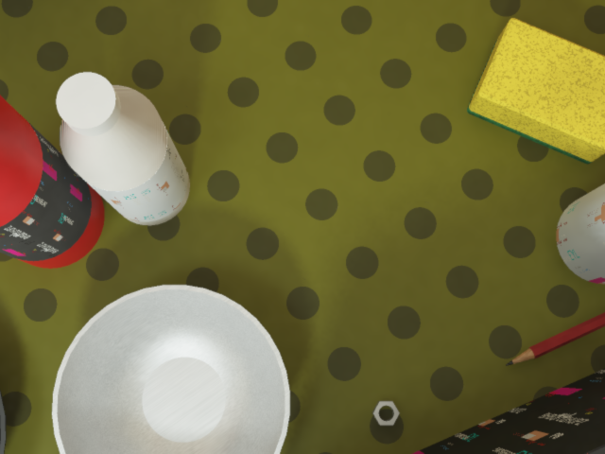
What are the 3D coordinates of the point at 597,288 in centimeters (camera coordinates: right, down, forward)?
(21.7, 4.6, 57.9)

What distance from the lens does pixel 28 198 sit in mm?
425

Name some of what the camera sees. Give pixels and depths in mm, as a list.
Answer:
- sponge [553,92]: 562 mm
- nut [391,418]: 552 mm
- bottle [121,148]: 429 mm

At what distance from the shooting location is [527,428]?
47.2 cm

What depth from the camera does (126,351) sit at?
54.7 centimetres

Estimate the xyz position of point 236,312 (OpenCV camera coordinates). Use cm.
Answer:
(-4.4, 5.7, 51.9)

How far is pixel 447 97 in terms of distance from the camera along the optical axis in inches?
23.72

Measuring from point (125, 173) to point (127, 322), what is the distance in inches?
5.18

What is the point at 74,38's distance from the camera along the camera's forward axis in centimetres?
60.5

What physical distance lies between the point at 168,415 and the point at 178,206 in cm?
14.9

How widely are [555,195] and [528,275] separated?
0.213ft

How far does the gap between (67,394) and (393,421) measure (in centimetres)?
22.2

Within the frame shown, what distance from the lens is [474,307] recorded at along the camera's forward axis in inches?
22.61

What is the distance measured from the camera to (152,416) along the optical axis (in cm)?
55.2

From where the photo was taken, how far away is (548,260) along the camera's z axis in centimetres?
58.2
